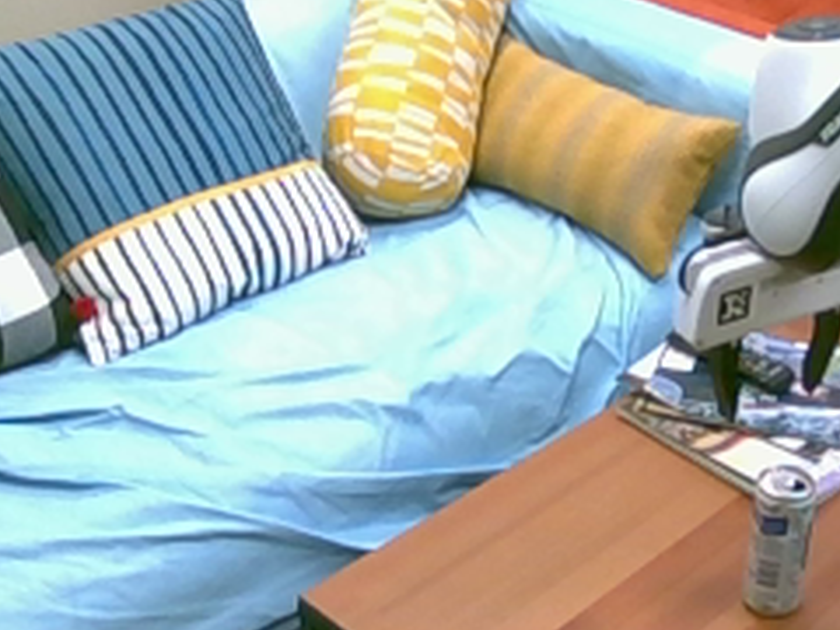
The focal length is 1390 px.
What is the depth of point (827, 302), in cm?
117.3
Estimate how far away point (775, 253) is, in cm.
95.8
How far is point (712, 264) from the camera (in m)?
1.102
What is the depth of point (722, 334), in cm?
113.3
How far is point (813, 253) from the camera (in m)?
0.942
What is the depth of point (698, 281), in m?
1.101
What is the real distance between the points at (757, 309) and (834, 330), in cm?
10.6
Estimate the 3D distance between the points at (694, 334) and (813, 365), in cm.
16.4
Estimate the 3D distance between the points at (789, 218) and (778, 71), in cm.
14.2
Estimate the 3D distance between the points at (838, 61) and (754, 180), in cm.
12.1
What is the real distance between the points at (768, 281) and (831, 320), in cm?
9.9
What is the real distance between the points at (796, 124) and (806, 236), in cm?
13.0
